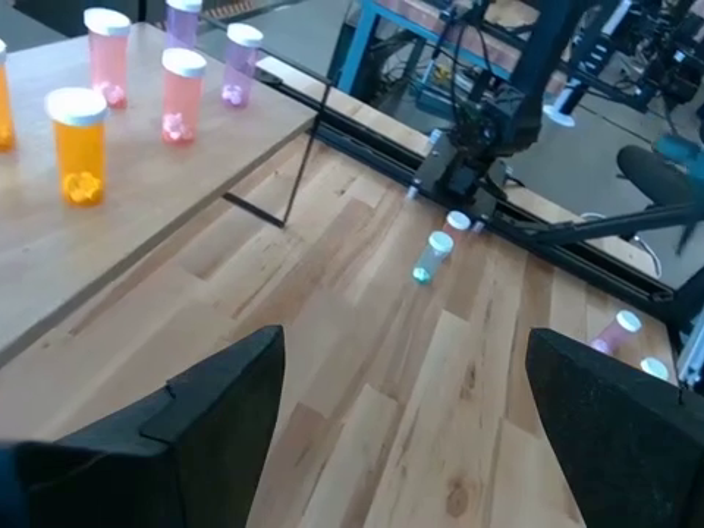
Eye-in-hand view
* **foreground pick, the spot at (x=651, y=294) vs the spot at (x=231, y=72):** spot at (x=231, y=72)
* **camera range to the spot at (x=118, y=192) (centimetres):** 29.8
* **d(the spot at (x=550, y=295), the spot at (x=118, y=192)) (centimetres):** 53.3
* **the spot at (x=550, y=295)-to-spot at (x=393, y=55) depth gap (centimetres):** 194.1
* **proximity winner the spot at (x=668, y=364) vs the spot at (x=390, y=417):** spot at (x=390, y=417)
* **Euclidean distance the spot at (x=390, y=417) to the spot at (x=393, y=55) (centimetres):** 250.1
